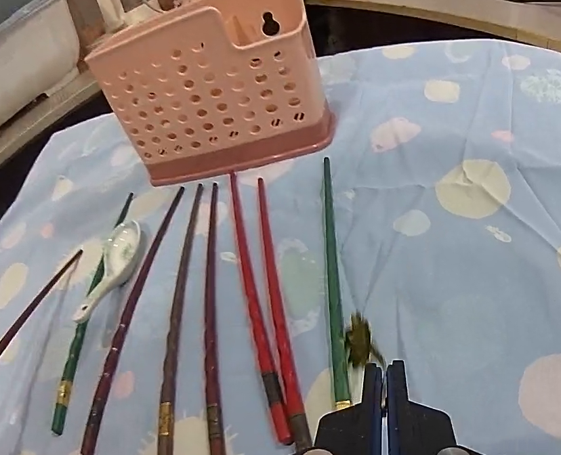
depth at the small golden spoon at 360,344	209mm
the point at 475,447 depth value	148mm
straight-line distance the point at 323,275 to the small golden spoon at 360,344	54mm
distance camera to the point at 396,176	292mm
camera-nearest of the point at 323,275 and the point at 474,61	the point at 323,275
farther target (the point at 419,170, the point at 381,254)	the point at 419,170
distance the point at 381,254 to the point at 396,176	74mm
